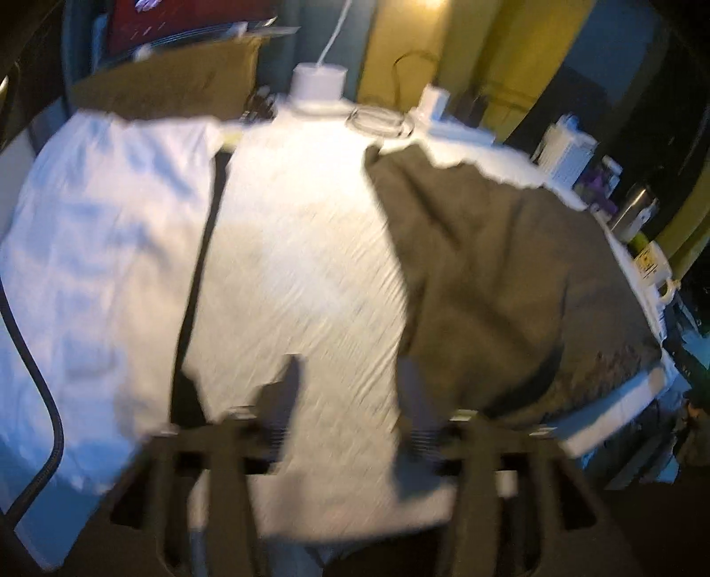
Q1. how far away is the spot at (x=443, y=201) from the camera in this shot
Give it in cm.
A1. ~26.6 centimeters

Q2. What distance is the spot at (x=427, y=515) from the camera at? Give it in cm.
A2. ~12.5 centimeters

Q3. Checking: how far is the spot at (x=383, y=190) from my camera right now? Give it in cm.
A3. ~27.2 centimeters

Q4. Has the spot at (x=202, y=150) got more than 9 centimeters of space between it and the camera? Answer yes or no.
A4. Yes

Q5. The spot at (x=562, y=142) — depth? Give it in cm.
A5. ~38.7 centimeters

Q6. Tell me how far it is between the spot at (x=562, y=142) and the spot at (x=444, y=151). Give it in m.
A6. ~0.313 meters

